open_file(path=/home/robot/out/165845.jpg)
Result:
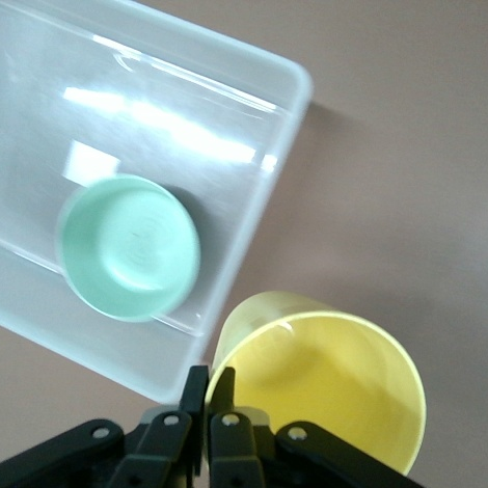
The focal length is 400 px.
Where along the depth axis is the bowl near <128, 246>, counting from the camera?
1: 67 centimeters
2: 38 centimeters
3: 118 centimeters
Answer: 2
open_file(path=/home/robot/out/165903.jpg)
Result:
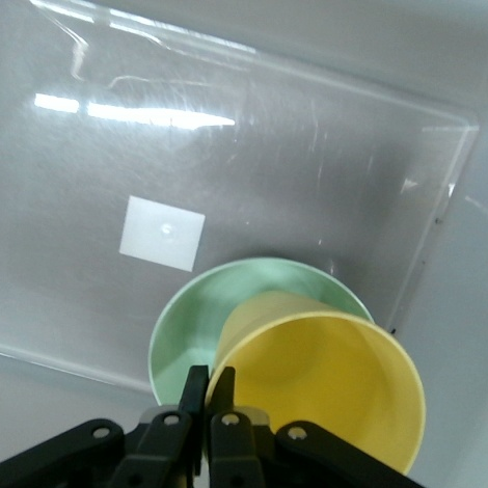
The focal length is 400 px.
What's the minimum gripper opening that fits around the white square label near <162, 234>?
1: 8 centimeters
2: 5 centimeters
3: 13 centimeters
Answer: 2
